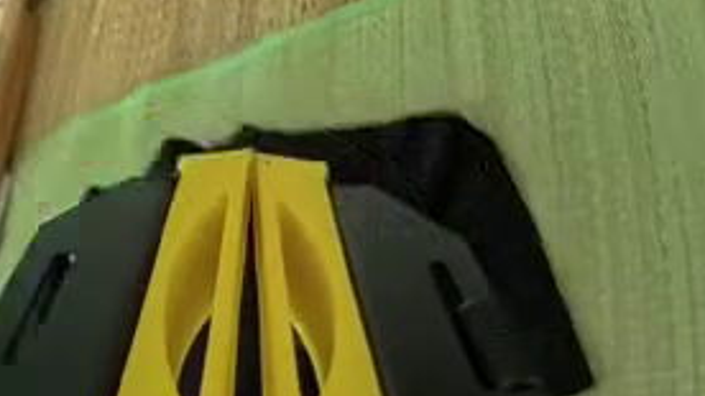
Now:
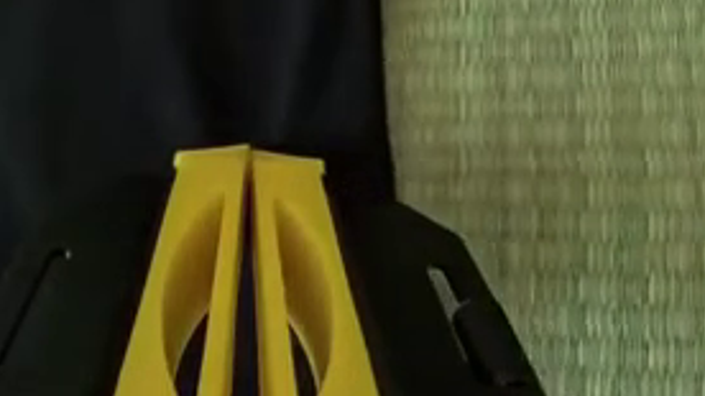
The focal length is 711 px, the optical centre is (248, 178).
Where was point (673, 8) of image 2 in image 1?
out of view
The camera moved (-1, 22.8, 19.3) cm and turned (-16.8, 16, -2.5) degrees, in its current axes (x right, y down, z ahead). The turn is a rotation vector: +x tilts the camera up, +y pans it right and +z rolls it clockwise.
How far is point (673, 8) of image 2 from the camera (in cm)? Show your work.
Match in image 1: out of view, so can't triangulate
Depth by eye ≈ 15.4 cm
